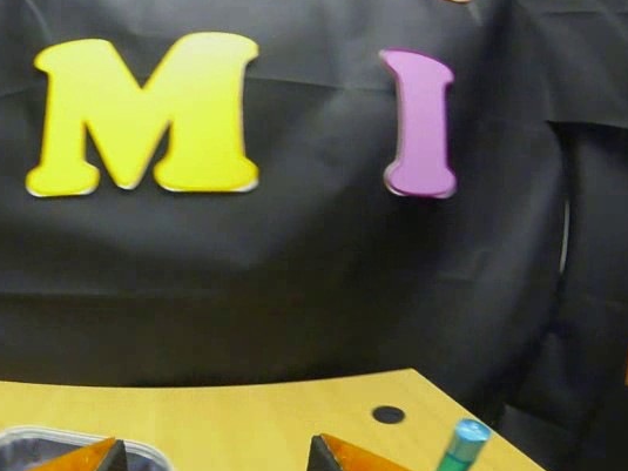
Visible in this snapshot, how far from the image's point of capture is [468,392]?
0.724 meters

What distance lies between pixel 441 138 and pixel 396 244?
0.797ft

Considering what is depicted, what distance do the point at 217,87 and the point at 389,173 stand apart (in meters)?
0.311

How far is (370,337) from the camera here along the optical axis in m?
0.621

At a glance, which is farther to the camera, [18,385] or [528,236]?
[528,236]

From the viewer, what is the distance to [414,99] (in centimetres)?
62.4

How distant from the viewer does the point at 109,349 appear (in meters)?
0.472

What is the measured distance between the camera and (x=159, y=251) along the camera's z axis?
1.618ft

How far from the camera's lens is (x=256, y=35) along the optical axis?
1.762ft

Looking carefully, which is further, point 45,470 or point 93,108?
point 93,108

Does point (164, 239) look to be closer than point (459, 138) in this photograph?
Yes

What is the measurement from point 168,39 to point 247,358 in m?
0.599

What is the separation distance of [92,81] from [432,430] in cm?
76.9

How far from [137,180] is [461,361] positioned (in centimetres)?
71.6

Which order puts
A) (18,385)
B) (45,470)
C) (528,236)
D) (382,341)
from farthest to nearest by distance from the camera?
1. (528,236)
2. (382,341)
3. (18,385)
4. (45,470)

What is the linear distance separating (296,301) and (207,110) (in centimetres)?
35.6

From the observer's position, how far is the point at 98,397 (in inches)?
17.10

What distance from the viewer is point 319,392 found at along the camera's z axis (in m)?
0.539

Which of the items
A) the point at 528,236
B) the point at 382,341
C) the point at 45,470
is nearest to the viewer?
the point at 45,470

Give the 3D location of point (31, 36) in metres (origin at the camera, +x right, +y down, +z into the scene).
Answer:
(-0.430, -0.412, 0.405)

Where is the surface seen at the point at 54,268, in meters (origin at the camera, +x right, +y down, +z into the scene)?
(-0.369, 0.044, 0.439)

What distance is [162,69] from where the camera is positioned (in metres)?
0.487

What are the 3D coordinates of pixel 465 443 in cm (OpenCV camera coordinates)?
(14.6, 19.3, 26.0)
